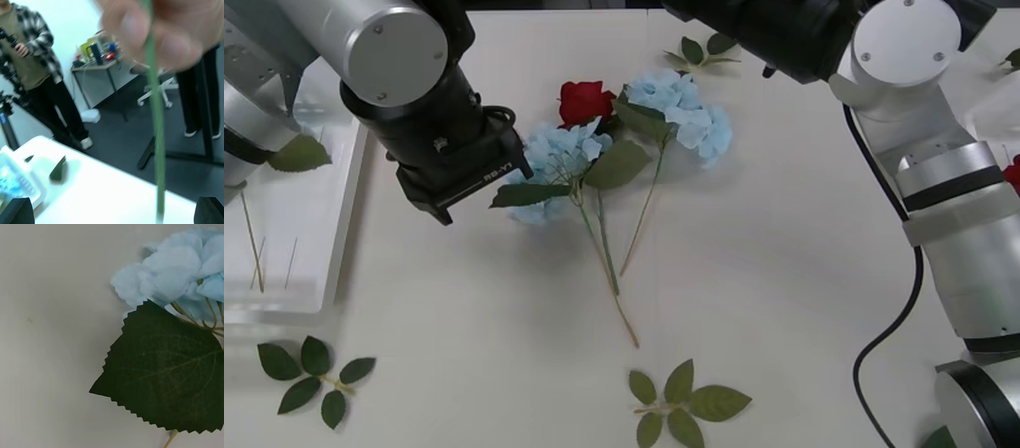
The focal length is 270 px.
Question: What's the range from the camera to the blue flowers near [201, 278] in cm? Digits only.
Answer: 15.6

Question: Say the depth of the spot at pixel [115, 336]. [cm] Digits only.
Answer: 24.7

Question: Answer this for the image: the spot at pixel [34, 441] closer to the camera than the spot at pixel [65, 307]?
Answer: no

Question: which one is more distant the spot at pixel [105, 340] or the spot at pixel [190, 346]
Answer: spot at pixel [105, 340]

Question: Tell me the distance from the viewpoint to the spot at pixel [118, 249]. [cm] Digits only.
Answer: 21.2

Question: Guess how far the spot at pixel [21, 288] is from the lens. [cm] Digits only.
Answer: 22.3

